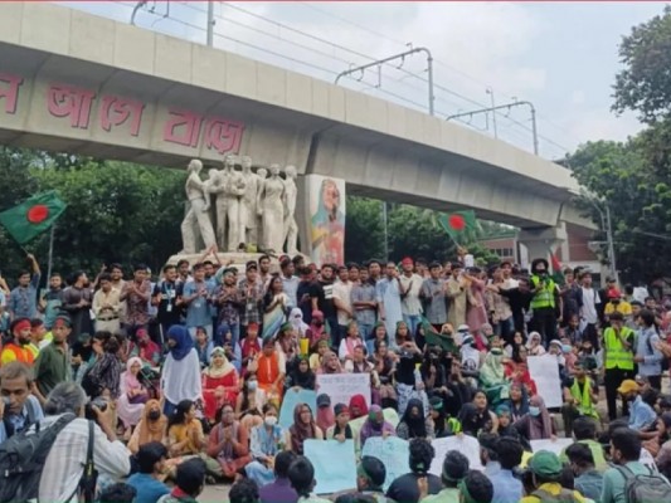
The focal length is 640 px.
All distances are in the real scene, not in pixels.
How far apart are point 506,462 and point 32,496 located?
280 cm

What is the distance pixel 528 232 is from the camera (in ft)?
86.0

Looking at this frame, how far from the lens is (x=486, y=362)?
838 centimetres

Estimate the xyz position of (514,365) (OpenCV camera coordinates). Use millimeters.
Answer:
(2314, 1478, 8429)

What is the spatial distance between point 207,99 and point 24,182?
13.2m

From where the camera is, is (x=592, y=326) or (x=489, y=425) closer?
(x=489, y=425)

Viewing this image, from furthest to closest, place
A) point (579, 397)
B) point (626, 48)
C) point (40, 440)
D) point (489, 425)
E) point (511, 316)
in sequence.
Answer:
point (626, 48) > point (511, 316) > point (579, 397) > point (489, 425) > point (40, 440)

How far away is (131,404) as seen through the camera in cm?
651

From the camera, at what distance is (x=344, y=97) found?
1569 cm

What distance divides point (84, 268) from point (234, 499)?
21.9 m

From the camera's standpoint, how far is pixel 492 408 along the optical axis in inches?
306

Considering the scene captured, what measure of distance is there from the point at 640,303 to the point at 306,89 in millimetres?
8391

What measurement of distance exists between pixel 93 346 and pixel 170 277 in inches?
69.0

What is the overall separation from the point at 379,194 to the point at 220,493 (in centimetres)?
1385

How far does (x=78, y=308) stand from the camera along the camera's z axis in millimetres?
7604

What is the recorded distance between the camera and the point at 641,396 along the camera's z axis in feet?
22.9

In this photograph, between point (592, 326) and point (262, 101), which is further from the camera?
point (262, 101)

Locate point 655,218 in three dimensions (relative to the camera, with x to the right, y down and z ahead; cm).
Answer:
(1244, -130, 2554)

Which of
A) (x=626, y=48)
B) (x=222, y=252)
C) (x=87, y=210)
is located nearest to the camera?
(x=222, y=252)

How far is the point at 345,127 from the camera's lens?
1600 cm

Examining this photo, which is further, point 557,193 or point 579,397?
point 557,193

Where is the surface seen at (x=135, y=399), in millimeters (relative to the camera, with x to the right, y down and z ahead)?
(-2068, 1527, 6551)

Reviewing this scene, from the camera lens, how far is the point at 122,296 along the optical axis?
7.95 meters
